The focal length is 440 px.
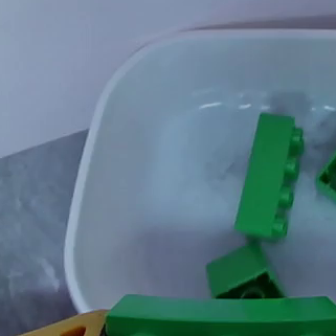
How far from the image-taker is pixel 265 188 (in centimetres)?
21.8

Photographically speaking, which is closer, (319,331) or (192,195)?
(319,331)

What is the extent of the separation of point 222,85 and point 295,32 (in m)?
0.061

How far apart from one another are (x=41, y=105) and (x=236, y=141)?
12.4 centimetres

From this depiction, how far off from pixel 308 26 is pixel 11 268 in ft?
0.829

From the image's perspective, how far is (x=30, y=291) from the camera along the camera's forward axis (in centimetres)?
28.4

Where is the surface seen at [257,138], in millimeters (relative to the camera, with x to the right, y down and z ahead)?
(46, -15, 228)

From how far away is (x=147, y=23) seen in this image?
0.220 m

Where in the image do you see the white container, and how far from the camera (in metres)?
(317, 37), 0.199 metres

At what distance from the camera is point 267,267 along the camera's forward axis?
0.210 metres

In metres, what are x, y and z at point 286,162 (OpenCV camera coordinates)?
(0.060, -0.002, 0.221)

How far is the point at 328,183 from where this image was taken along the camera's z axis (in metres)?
0.225

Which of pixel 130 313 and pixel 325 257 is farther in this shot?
pixel 325 257

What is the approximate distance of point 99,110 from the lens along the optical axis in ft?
0.748

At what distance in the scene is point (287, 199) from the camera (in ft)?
0.713

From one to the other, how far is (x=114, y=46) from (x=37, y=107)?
0.074 metres

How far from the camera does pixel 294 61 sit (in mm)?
219

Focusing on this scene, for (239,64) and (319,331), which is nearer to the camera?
(319,331)
